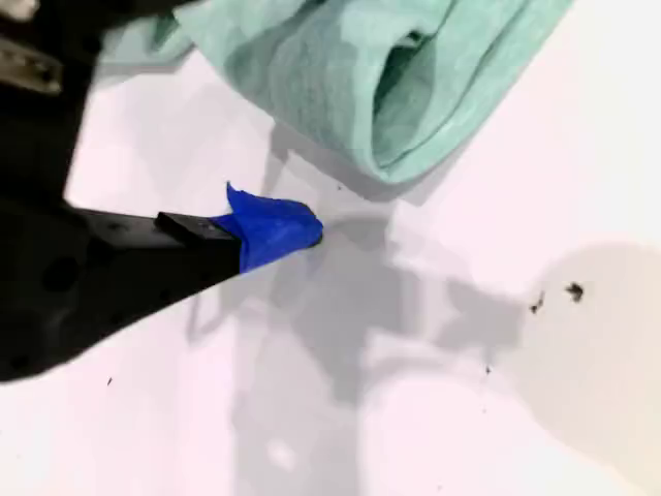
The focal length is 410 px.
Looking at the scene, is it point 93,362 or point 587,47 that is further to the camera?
point 93,362

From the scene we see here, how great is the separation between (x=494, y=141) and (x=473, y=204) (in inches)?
0.51

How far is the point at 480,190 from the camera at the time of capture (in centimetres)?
8.2

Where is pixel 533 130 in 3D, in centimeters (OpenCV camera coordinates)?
(3.8, -2.3, 7.6)

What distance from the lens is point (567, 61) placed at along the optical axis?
7.2 centimetres

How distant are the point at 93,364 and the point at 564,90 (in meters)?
0.195

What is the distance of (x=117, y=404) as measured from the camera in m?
0.162

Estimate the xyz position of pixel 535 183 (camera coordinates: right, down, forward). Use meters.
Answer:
(0.038, -0.013, 0.077)

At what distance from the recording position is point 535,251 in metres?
0.078

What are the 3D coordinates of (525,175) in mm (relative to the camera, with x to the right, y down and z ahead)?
(37, -15, 78)

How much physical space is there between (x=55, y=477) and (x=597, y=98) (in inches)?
10.11

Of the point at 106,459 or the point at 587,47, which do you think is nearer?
the point at 587,47

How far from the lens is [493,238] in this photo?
8.2cm

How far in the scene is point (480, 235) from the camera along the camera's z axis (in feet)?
0.272

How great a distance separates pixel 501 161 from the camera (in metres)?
0.080

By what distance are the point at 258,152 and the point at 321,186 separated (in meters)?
0.025

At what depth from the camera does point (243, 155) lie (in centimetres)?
12.2

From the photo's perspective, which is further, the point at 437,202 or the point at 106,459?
the point at 106,459

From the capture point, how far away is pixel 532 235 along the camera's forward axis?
7.8cm

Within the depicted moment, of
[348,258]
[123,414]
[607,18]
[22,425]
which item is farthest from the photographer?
[22,425]

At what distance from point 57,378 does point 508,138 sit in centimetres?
22.3

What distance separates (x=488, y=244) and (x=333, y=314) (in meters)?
0.042

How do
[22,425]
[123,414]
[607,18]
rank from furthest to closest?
[22,425] → [123,414] → [607,18]
